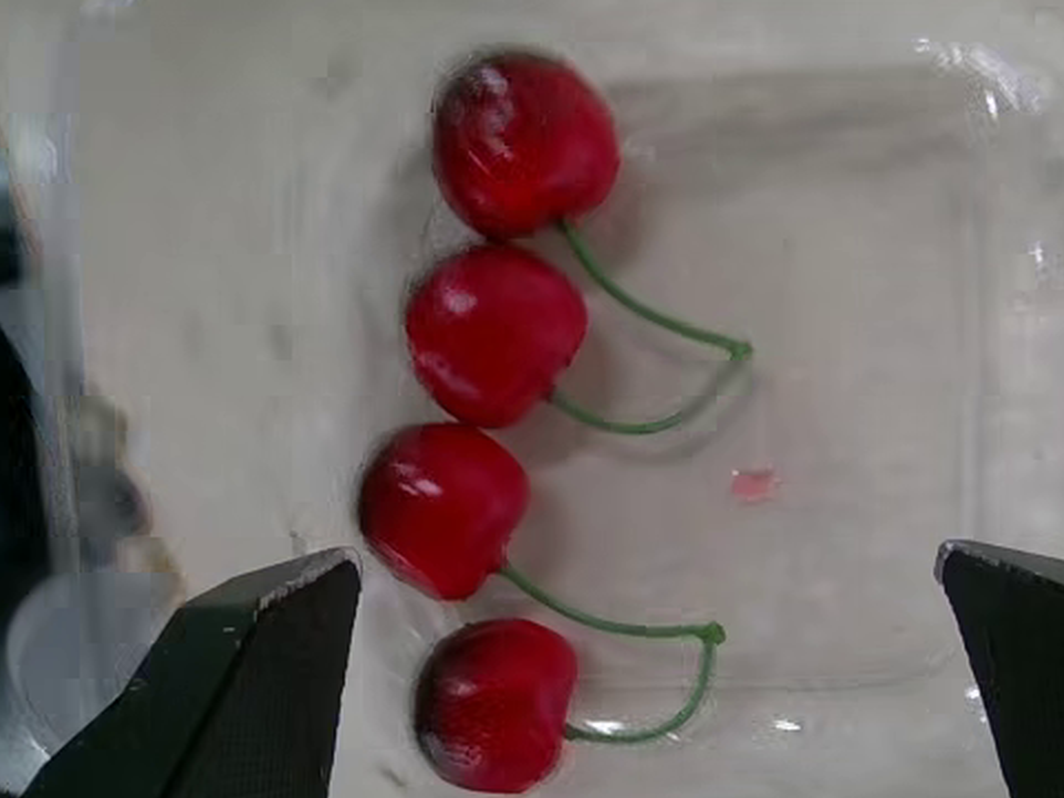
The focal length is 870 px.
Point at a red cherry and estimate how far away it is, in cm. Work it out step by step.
Position in the image: (523, 131)
Opposite edges: (433, 168), (607, 110)
Apparent span = √((607 − 433)² + (168 − 110)²) = 183 px
Real span ≈ 3.3 cm
Depth = focal length × real span / apparent span = 870 × 3.3 / 183 = 15.7 cm
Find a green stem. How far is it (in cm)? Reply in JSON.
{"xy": [739, 348], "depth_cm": 16.6}
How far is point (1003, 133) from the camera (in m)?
0.155
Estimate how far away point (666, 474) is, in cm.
17.1
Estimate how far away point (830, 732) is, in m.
0.173
